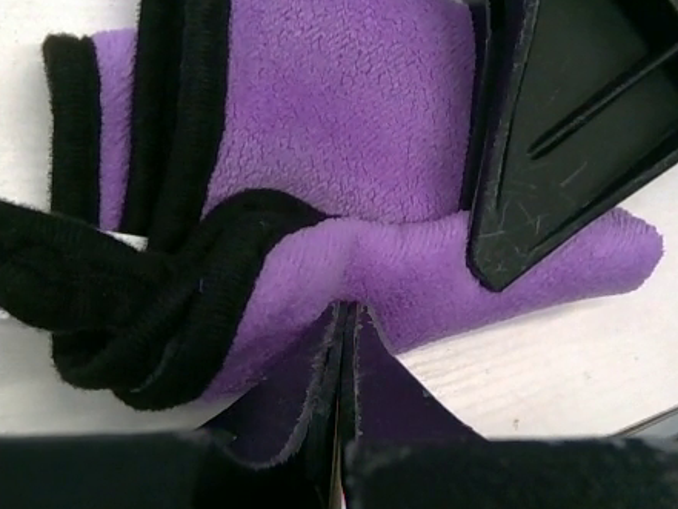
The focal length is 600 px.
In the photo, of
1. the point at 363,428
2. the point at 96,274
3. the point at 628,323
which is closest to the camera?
the point at 363,428

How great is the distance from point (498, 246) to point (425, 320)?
2.7cm

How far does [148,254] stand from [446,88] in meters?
0.089

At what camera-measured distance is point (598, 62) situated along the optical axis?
0.148m

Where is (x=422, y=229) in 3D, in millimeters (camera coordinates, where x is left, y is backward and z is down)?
(-22, -153, -6)

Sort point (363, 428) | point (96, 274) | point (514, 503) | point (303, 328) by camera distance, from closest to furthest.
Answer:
point (514, 503)
point (363, 428)
point (96, 274)
point (303, 328)

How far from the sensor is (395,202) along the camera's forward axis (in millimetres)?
160

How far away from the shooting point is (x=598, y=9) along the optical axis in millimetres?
147

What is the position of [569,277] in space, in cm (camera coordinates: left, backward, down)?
(-6.3, -15.9, 0.6)

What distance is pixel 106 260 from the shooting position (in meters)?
0.115

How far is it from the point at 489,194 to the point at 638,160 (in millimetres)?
42

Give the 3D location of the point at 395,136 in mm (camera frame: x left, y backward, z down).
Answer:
(-15, -157, -31)

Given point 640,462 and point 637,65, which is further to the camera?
point 637,65

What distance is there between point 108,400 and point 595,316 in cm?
15.4

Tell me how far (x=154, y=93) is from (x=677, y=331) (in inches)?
7.80

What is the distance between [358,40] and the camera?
0.147 m

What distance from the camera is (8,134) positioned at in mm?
142

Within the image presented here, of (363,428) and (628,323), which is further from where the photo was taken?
(628,323)

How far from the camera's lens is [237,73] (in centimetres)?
13.6

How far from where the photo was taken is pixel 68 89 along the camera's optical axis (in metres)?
0.134

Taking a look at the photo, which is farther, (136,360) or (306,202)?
(306,202)

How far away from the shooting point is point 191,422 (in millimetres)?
150

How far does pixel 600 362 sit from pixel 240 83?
15.0 centimetres
